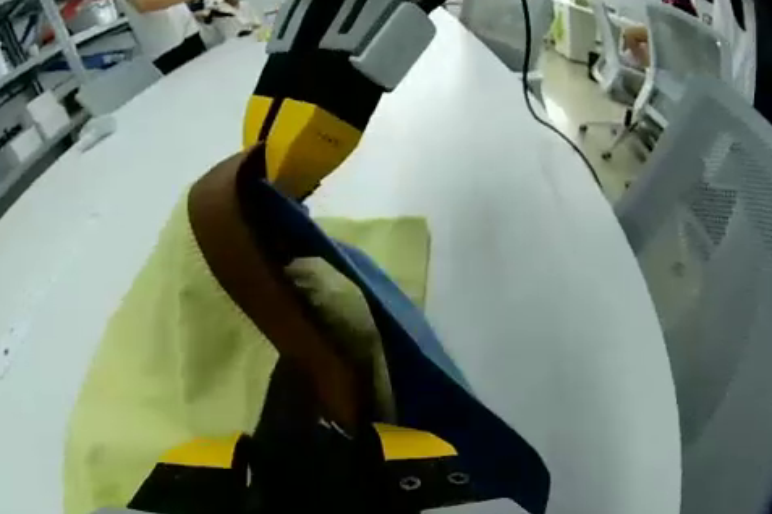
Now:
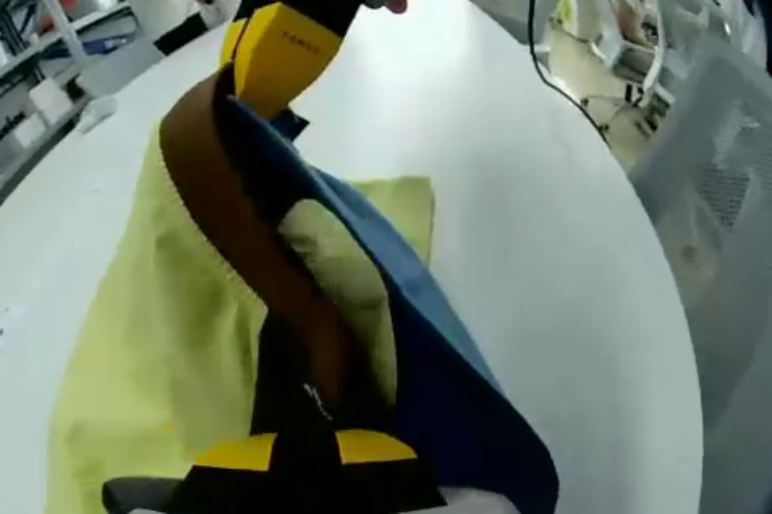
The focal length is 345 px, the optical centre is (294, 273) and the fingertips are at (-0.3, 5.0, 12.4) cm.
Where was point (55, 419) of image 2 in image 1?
[72, 441]
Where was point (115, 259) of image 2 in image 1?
[131, 292]
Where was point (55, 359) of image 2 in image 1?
[67, 382]
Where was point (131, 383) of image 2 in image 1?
[151, 410]
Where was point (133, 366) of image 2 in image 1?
[152, 395]
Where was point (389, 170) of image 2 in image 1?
[387, 208]
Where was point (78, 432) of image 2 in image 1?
[98, 455]
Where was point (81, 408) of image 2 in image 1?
[100, 432]
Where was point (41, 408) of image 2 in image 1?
[53, 429]
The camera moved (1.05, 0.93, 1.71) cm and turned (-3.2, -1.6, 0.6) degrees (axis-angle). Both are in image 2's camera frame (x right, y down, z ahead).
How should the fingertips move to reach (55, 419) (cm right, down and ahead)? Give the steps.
In image 1: (72, 441)
Lens distortion: too large to triangulate
Depth ≈ 18.0 cm
Right of the camera ≈ -16.5 cm
Down from the camera ≈ 10.1 cm
From the fingertips = (right, down, depth) - fingertips = (-16.5, 10.1, 18.0) - (-0.3, 5.0, 12.4) = (-16.2, 5.1, 5.6) cm
Is that point where the fingertips would close? no
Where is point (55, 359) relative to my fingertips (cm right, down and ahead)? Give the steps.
In image 1: (67, 382)
Lens distortion: too large to triangulate
Depth ≈ 22.5 cm
Right of the camera ≈ -19.5 cm
Down from the camera ≈ 7.0 cm
From the fingertips = (right, down, depth) - fingertips = (-19.5, 7.0, 22.5) - (-0.3, 5.0, 12.4) = (-19.2, 2.0, 10.1) cm
Is that point where the fingertips would close? no
